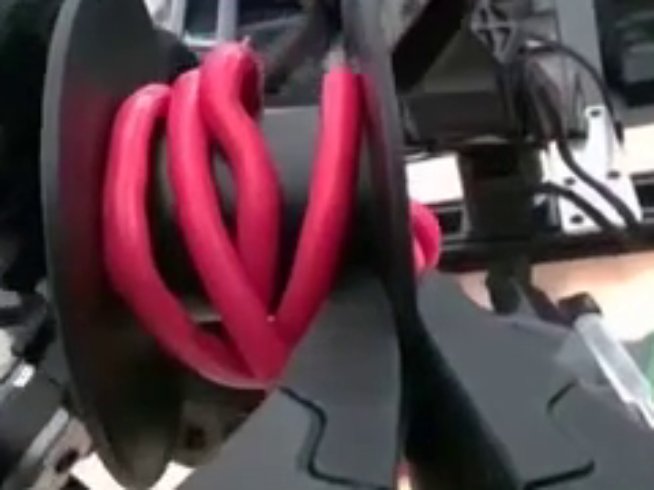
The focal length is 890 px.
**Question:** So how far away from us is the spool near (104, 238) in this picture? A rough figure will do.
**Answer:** Depth: 5 inches.

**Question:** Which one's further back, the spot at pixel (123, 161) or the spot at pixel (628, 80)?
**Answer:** The spot at pixel (628, 80) sits farther back.

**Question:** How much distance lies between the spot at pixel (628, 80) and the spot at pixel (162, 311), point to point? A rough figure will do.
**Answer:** Around 105 inches.

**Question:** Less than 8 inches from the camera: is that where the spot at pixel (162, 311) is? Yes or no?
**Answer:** Yes.

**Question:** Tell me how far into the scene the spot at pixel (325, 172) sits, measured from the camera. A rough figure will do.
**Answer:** 4 inches from the camera.

